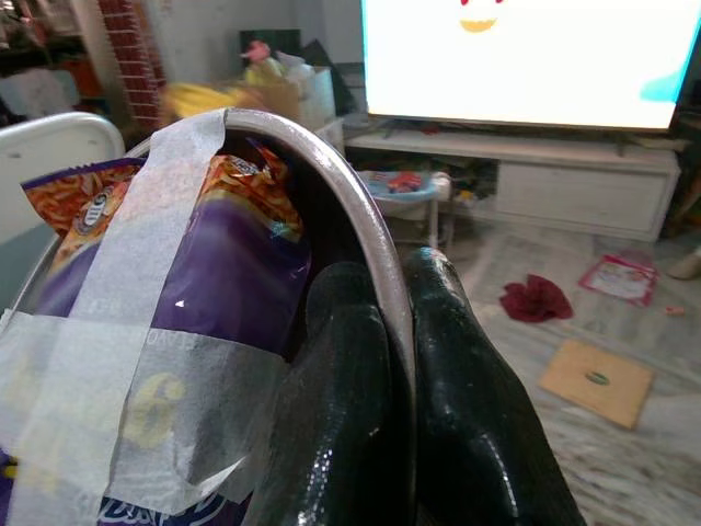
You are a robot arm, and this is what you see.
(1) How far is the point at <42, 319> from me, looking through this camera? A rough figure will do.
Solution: 5 in
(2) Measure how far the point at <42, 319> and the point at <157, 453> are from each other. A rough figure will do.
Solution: 2 in
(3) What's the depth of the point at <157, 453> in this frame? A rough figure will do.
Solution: 3 in
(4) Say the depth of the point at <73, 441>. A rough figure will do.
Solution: 4 in
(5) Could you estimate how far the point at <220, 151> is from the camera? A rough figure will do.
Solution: 5 in
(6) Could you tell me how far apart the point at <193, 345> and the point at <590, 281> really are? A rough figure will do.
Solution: 59 in
